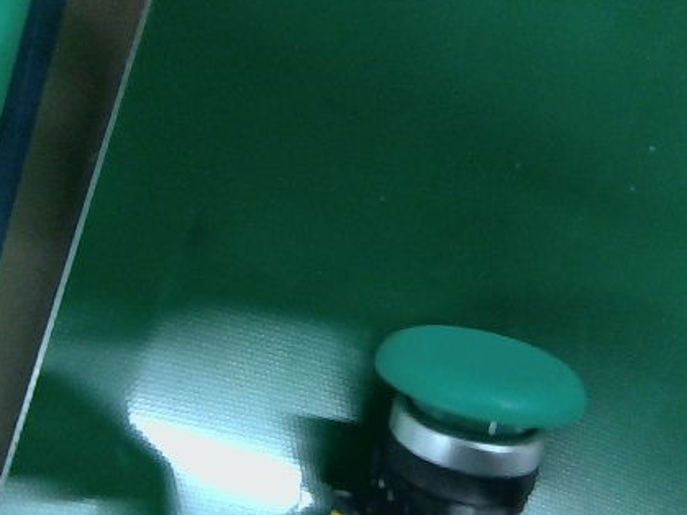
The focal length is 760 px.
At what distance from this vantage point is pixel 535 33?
145 millimetres

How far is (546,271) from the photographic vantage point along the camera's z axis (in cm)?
15.3

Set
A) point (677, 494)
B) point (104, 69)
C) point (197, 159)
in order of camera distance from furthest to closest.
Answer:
point (104, 69), point (677, 494), point (197, 159)

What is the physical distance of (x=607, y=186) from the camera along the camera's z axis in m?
0.152

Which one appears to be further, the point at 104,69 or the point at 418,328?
the point at 104,69

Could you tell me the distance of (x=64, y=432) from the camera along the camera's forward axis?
14.5 centimetres

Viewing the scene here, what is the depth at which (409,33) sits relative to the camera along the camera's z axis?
5.58 inches

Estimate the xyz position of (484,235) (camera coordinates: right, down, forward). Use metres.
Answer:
(0.028, -0.004, 0.150)

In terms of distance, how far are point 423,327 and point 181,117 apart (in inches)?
2.42

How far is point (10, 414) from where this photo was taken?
20.9 cm

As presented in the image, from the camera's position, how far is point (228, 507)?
0.153 meters

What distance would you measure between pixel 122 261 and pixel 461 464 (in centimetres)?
7.2

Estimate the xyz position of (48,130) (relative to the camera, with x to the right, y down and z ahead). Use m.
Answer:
(-0.076, -0.033, 0.198)

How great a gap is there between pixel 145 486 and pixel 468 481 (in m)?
0.064

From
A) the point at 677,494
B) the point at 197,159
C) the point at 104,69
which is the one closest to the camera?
the point at 197,159

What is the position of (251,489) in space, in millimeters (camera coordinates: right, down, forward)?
(-19, 47, 153)

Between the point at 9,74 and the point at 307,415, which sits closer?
the point at 307,415

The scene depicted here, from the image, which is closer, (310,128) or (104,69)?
(310,128)

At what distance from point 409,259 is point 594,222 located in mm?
39

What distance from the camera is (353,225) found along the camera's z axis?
146mm

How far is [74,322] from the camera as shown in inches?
5.57

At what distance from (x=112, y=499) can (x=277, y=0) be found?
0.101 metres
